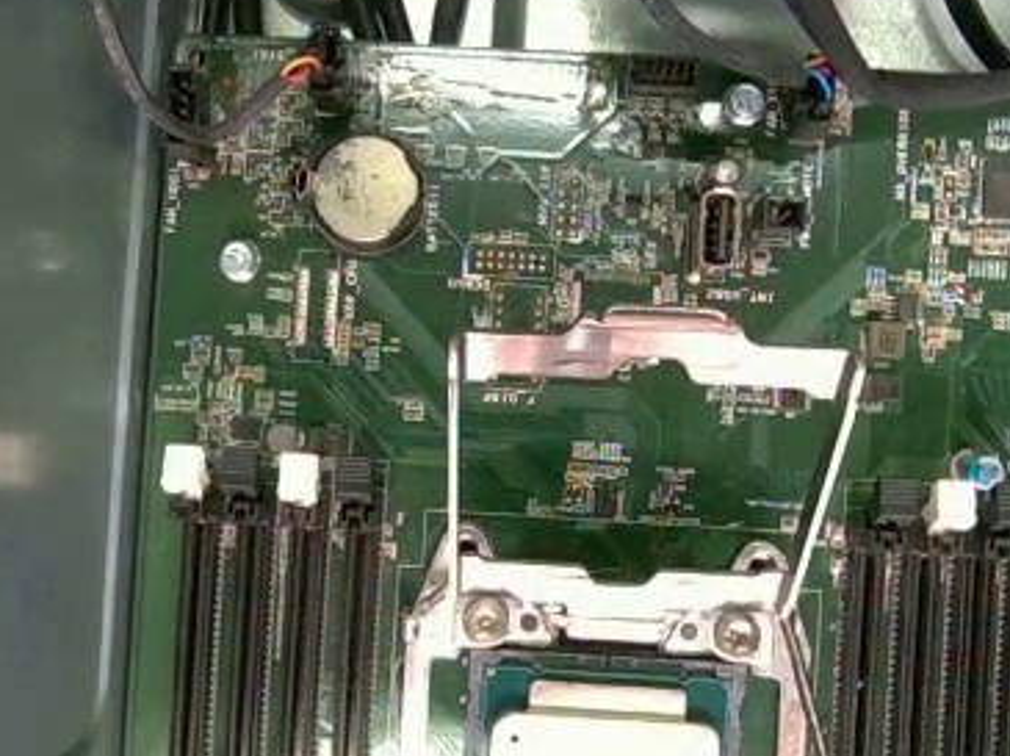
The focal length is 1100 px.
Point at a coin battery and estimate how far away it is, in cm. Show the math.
Position in the image: (355, 189)
Opposite edges: (326, 152), (406, 232)
Size in pixels = sqrt((406 - 326)^2 + (232 - 152)^2) = 113 px
Real size: about 2.1 cm
Distance from the camera = focal length * real size / size in pixels = 1100 * 2.1 / 113 = 20.4 cm
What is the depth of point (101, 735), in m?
0.202
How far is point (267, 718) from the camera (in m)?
0.205
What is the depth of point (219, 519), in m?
0.202
